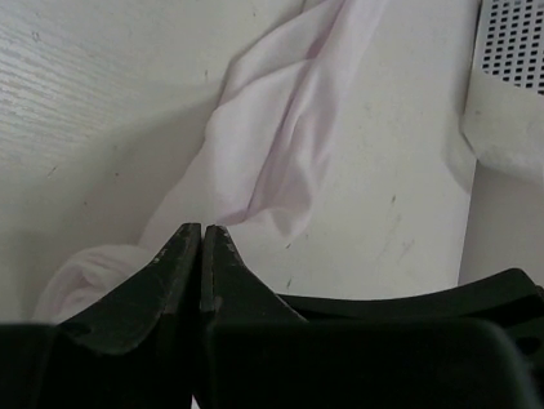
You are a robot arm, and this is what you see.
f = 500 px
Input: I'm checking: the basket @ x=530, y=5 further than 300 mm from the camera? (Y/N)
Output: Y
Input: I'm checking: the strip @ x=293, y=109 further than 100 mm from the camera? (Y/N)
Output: Y
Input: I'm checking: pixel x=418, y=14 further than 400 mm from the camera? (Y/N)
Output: Y
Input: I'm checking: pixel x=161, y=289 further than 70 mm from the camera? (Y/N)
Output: Y
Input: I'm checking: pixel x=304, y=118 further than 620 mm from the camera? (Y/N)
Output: N
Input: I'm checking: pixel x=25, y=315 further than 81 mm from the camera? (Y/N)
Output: Y
